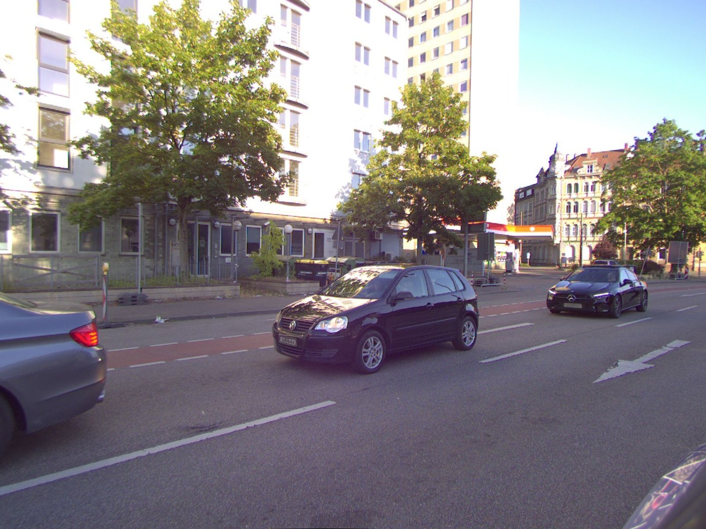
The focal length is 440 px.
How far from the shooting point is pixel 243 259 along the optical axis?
22.7 meters

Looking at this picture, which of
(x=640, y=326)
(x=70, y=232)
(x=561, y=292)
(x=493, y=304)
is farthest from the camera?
(x=70, y=232)

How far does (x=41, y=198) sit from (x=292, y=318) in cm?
1513

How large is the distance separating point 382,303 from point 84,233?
16151mm

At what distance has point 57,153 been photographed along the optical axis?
18.9 meters

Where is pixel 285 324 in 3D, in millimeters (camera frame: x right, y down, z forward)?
(-952, 808, 6077)

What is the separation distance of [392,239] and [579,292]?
762 inches

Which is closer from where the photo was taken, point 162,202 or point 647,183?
point 162,202

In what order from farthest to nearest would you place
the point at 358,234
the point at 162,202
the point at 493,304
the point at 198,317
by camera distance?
1. the point at 358,234
2. the point at 162,202
3. the point at 493,304
4. the point at 198,317

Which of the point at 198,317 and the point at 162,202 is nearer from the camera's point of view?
the point at 198,317

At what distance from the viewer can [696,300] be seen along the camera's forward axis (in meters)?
17.8

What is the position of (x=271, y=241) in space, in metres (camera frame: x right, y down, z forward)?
(-3.68, -1.01, 19.41)

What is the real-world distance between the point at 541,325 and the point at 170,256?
13849mm

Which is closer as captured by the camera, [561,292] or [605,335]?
[605,335]

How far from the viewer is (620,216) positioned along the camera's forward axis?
168ft

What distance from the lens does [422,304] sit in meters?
6.60

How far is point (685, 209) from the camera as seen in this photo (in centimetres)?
4823

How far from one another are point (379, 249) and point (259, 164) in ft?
55.5

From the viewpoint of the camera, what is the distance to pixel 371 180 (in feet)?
83.5

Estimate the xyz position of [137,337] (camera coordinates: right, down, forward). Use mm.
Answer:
(-4288, 1386, 8440)

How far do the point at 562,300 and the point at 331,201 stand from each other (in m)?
16.7

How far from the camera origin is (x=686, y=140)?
46.7 metres

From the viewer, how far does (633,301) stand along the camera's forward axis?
14946mm
